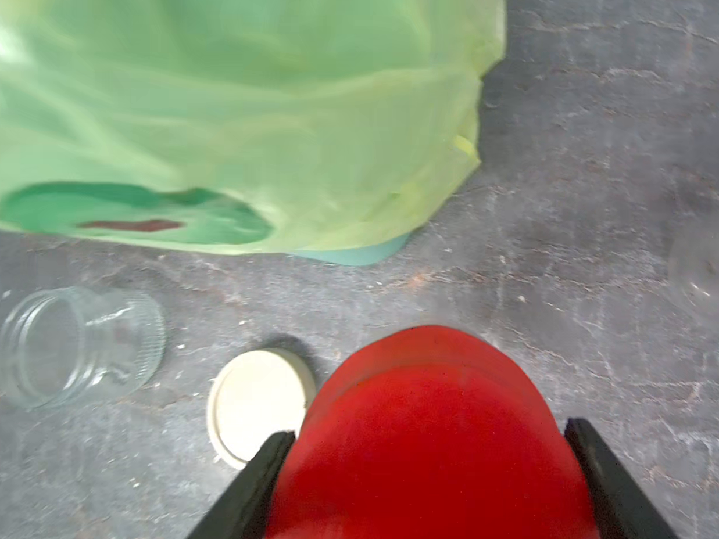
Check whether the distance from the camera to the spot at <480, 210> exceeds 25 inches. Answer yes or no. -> No
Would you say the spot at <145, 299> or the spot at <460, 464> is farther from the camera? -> The spot at <145, 299>
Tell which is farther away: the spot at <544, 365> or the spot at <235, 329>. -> The spot at <235, 329>
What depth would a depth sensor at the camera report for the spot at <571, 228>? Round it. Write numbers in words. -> Ten inches
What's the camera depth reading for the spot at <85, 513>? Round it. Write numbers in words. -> Fifteen inches
